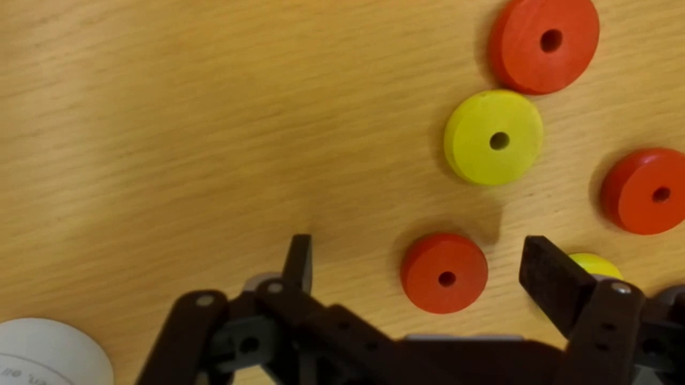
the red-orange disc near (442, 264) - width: 3.7 cm
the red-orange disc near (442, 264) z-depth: 16.4 cm
